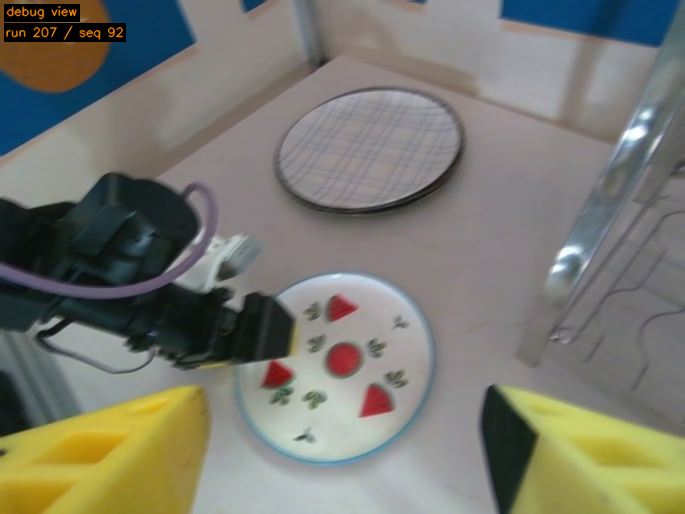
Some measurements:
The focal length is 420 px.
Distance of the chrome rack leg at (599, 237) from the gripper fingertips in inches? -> Roughly 10.1 in
